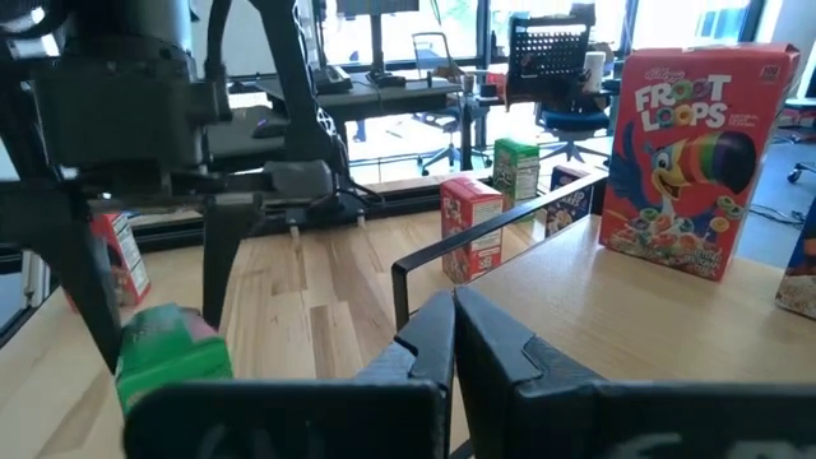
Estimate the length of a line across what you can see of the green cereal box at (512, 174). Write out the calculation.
Real span ≈ 7.4 cm
Edges: (494, 174), (538, 174)
Apparent span = 538 − 494 = 44 px
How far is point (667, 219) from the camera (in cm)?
24.4
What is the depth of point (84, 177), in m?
0.18
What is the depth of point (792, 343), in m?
0.19
